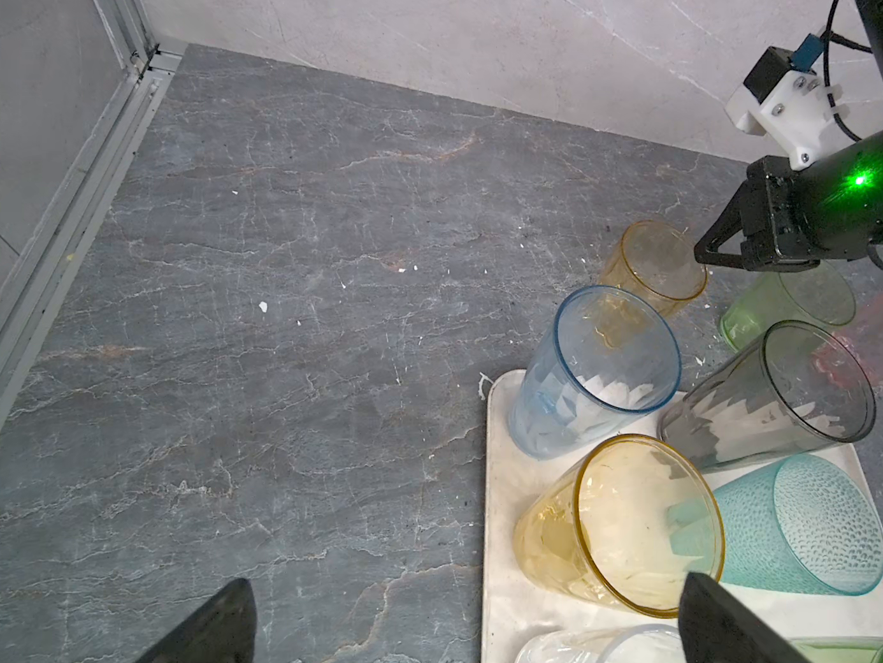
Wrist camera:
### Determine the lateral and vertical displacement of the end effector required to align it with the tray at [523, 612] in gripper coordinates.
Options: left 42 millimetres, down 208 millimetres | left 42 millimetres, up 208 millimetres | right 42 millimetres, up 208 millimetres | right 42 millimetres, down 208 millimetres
right 42 millimetres, down 208 millimetres

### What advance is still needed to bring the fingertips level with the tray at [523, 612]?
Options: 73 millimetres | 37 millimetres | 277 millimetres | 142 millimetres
142 millimetres

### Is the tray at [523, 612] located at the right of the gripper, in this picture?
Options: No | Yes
Yes

